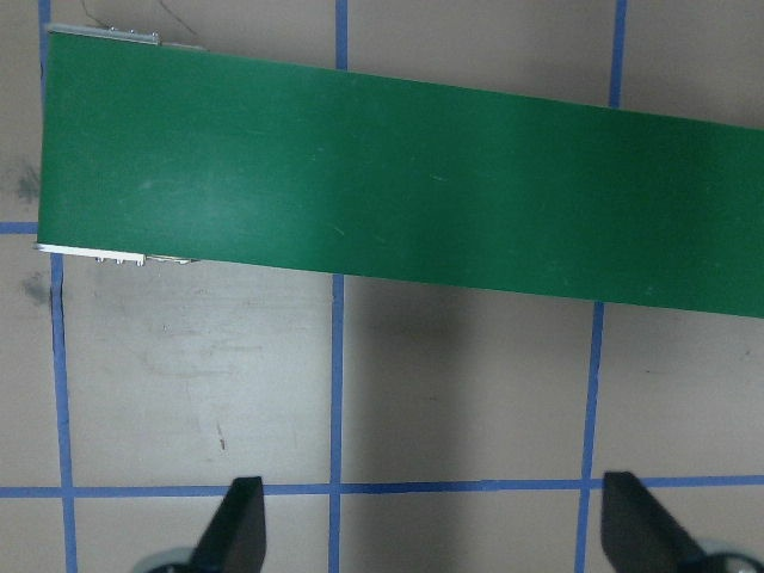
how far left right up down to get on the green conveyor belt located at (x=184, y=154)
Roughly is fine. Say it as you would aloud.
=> Left: one hundred sixty millimetres / up: one hundred twenty-nine millimetres.
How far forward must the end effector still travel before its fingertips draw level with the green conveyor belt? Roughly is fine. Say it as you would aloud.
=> Two hundred fifty-nine millimetres.
